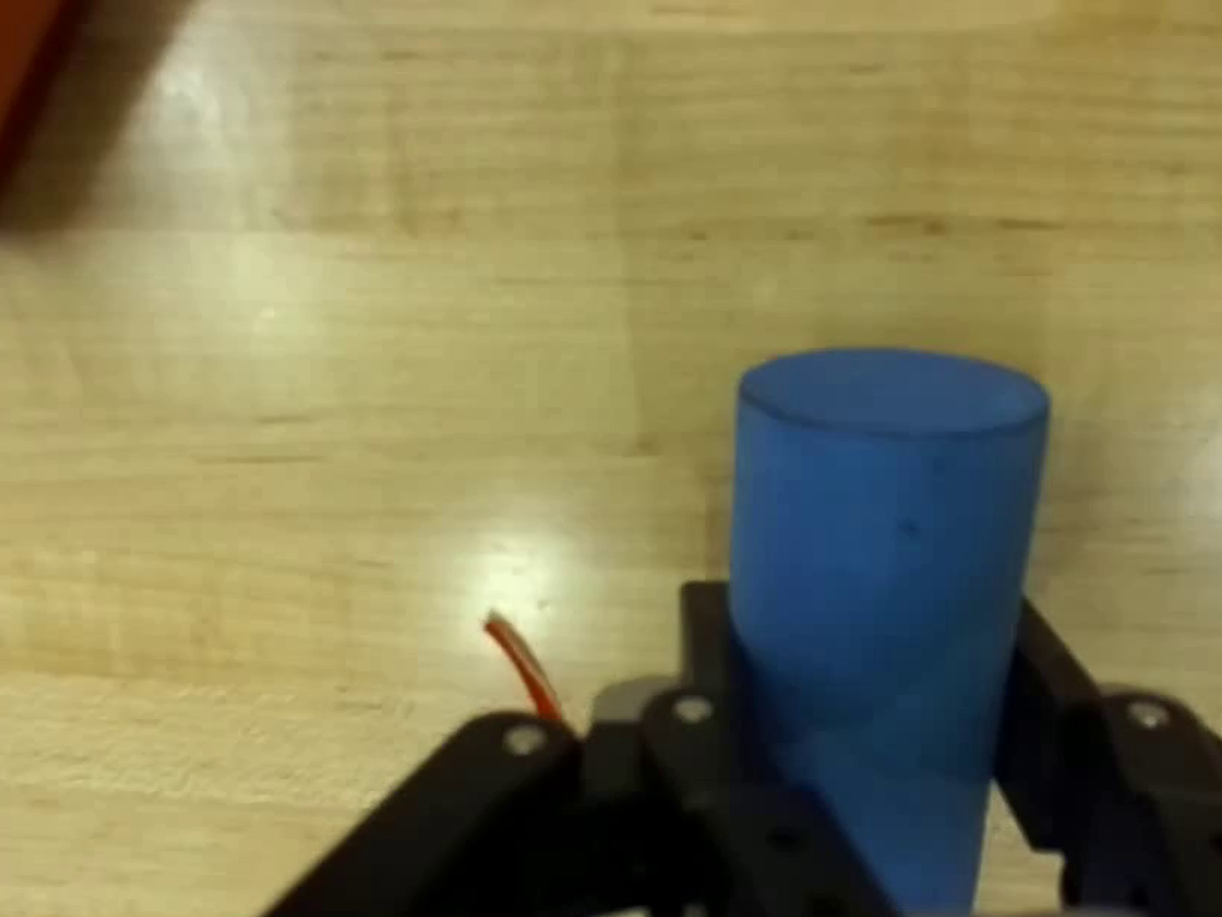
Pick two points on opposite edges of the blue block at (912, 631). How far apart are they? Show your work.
Actual size ~ 3.6 cm
Opposite edges: (729, 604), (1014, 646)
Apparent size = sqrt((1014 - 729)**2 + (646 - 604)**2) = 288 px
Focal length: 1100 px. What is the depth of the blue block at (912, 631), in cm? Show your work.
Distance = focal length * actual size / apparent size = 1100 * 3.6 / 288 = 13.8 cm
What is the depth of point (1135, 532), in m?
0.18
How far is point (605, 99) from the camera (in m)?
0.16
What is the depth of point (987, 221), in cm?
16.0
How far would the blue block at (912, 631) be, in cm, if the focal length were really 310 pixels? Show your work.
Distance = focal length * actual size / apparent size = 310 * 3.6 / 288 = 3.9 cm
